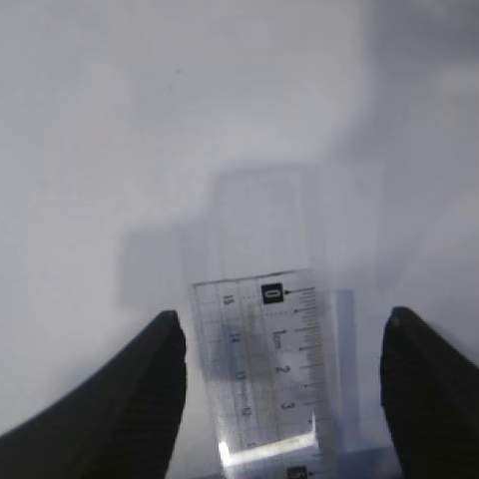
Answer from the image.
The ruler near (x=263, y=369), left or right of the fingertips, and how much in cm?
Should be 0.4 cm to the left.
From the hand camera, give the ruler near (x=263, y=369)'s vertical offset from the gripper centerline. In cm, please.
Shift 1.2 cm down to line up.
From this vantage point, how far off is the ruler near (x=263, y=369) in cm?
I'd say 12.4 cm.
